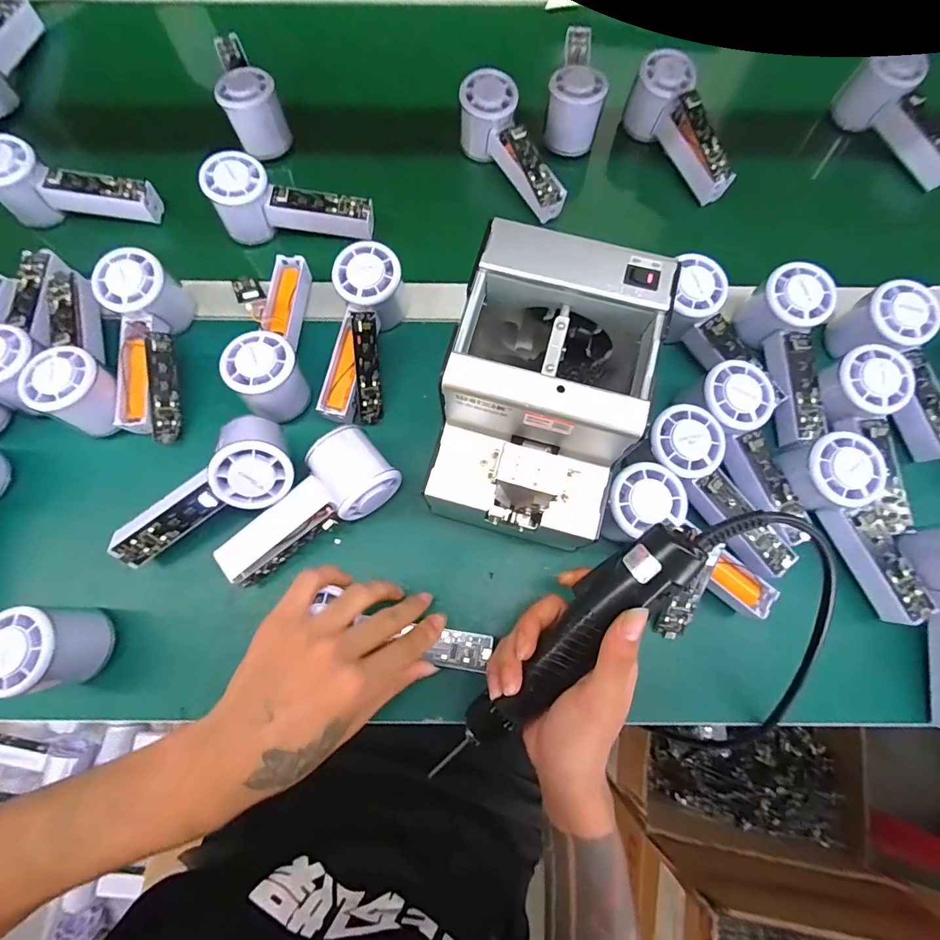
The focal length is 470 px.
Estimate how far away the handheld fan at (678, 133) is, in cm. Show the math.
Edge pixels: (648, 54), (704, 206)
Real size ≈ 16.6 cm
Size in the image = √((704 − 648)² + (206 − 54)²) = 162 px
Distance from the camera = focal length × real size ÷ size in the image = 470 × 16.6 ÷ 162 = 48.2 cm
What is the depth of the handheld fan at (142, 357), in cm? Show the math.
Edge pixels: (135, 247), (170, 444)
Real size ≈ 17.6 cm
Size in the image = √((170 − 135)² + (444 − 247)²) = 200 px
Distance from the camera = focal length × real size ÷ size in the image = 470 × 17.6 ÷ 200 = 41.4 cm
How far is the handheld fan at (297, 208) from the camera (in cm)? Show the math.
Edge pixels: (198, 174), (372, 238)
Real size ≈ 17.7 cm
Size in the image = √((372 − 198)² + (238 − 174)²) = 185 px
Distance from the camera = focal length × real size ÷ size in the image = 470 × 17.7 ÷ 185 = 45.0 cm
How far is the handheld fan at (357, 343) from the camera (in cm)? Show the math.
Edge pixels: (371, 241), (349, 424)
Real size ≈ 15.9 cm
Size in the image = √((371 − 349)² + (424 − 241)²) = 184 px
Distance from the camera = focal length × real size ÷ size in the image = 470 × 15.9 ÷ 184 = 40.6 cm
